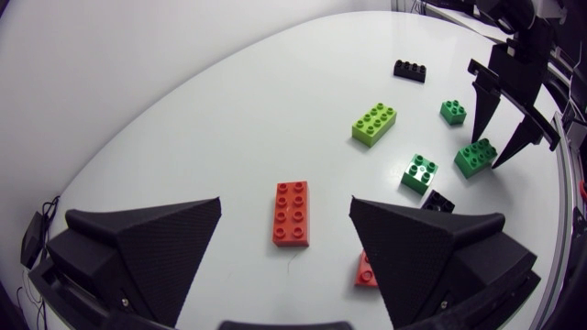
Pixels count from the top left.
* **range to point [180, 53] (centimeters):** 49.8
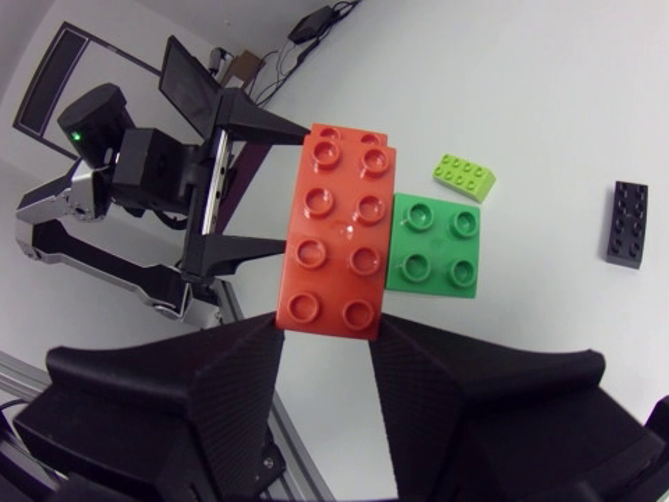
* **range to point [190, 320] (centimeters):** 52.8
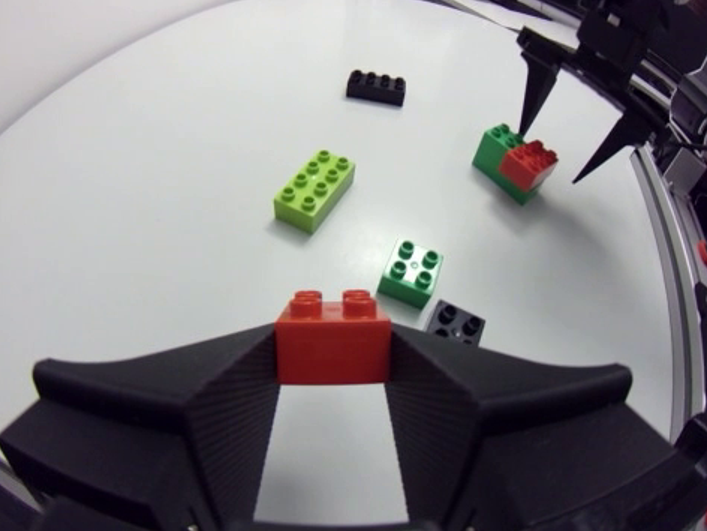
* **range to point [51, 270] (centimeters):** 18.2
